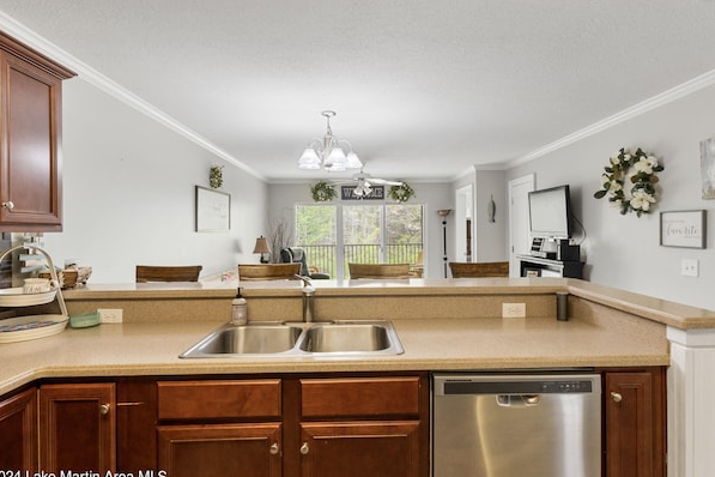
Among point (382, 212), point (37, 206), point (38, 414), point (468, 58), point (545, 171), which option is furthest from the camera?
point (382, 212)

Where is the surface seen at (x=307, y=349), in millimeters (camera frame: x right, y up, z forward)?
(-219, -484, 1777)

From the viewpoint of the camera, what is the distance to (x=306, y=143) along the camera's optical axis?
475 cm

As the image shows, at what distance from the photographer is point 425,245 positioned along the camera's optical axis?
8.12 metres

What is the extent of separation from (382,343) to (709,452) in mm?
1186

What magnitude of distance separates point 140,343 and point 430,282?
1.42m

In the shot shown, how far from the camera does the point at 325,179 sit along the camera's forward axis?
7.94 meters

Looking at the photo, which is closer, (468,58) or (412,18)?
(412,18)

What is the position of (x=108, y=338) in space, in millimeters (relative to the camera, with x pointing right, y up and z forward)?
(-1042, -419, 1710)

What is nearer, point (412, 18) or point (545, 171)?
point (412, 18)

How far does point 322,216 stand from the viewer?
8.18 m

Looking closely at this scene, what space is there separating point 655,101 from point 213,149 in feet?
14.4

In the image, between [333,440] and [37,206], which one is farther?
[37,206]

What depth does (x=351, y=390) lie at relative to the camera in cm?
139

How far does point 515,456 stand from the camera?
1388 millimetres

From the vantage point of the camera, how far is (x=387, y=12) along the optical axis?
77.4 inches

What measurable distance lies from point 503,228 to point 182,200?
184 inches

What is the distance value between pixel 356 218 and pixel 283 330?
20.8ft

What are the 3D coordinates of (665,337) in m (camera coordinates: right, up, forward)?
(1.08, -0.35, 1.42)

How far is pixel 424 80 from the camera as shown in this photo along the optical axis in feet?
9.30

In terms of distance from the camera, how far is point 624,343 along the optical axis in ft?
5.05

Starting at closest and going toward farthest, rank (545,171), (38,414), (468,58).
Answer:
(38,414) < (468,58) < (545,171)

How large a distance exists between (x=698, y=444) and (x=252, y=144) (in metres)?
4.60
